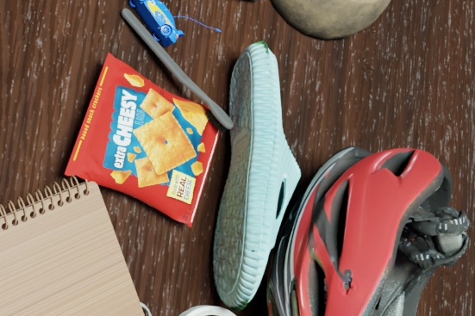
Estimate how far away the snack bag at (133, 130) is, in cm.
79.2
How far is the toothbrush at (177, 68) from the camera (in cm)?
81.4
